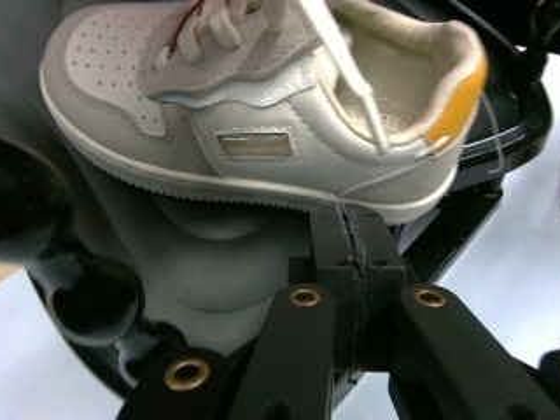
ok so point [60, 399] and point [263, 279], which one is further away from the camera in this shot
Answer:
Point [60, 399]
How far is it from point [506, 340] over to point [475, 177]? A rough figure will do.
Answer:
Approximately 114 mm
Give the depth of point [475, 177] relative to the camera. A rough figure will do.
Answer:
Approximately 187 mm
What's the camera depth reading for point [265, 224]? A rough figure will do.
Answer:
Approximately 164 mm
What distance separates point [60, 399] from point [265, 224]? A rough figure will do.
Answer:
Approximately 197 mm
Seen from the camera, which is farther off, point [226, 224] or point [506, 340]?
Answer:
Point [506, 340]
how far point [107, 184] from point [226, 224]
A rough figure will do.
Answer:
Approximately 51 mm
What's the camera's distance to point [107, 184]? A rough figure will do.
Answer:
Approximately 160 mm
